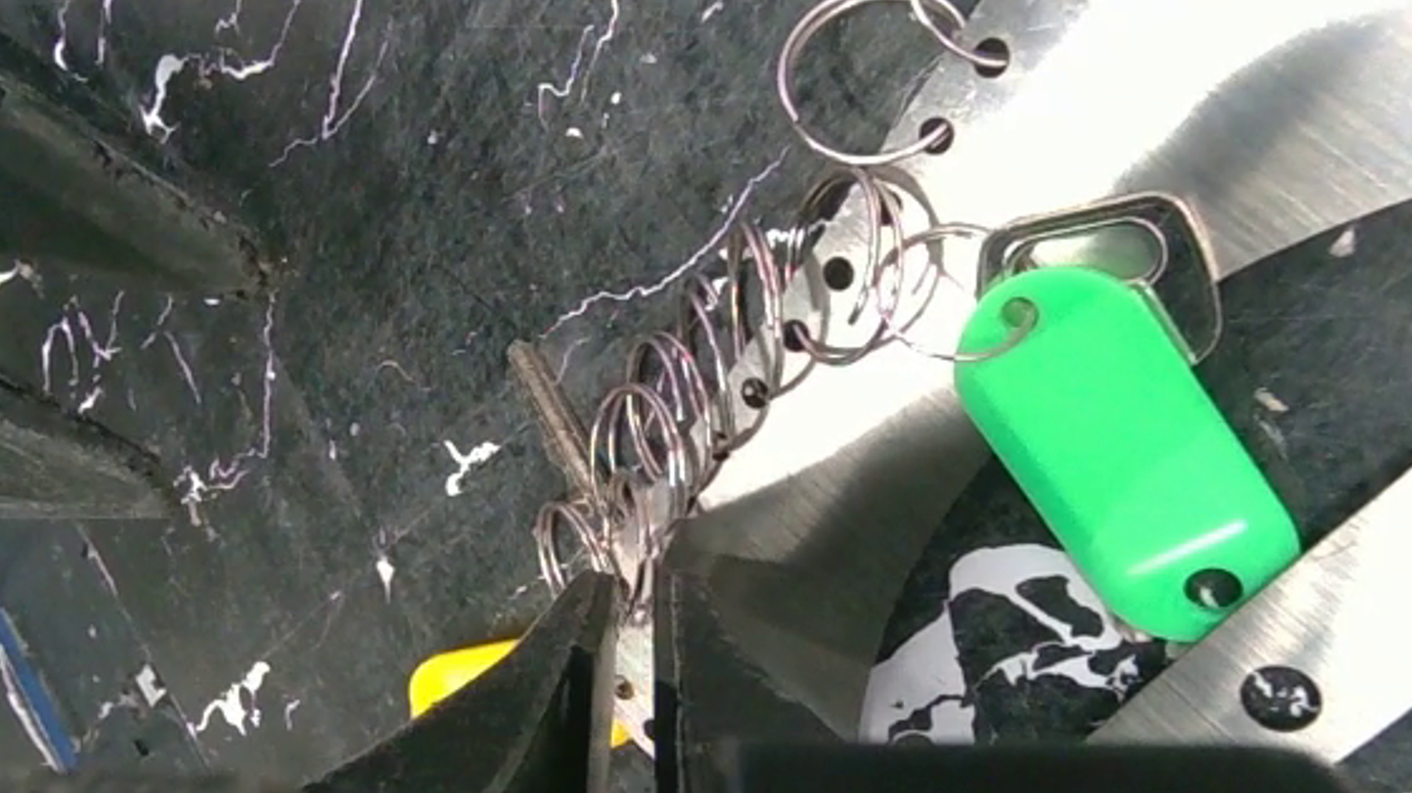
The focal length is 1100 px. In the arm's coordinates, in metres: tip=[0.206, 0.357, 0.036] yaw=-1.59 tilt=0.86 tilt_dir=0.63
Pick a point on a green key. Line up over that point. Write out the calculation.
Green key: pixel (1088, 404)
Where the gripper would land: (709, 555)
Offset right in the image ~ 0.056 m
Offset up in the image ~ 0.030 m
Image right, in the arm's axes = (cos(yaw), sin(yaw)) = (cos(-1.59), sin(-1.59)) = (-0.019, -1.000)
Image up, in the arm's axes = (-sin(yaw), cos(yaw)) = (1.000, -0.019)
Move = offset right * image right + offset up * image up = 0.056 * (-0.019, -1.000) + 0.030 * (1.000, -0.019) = (0.029, -0.057) m
New position = tip + move = (0.206, 0.357) + (0.029, -0.057) = (0.235, 0.300) m
Length of the move = sqrt(0.029**2 + (-0.057)**2) = 0.064 m
Lined up to begin with (within 0.02 m)? 0.064 >= 0.02, so no
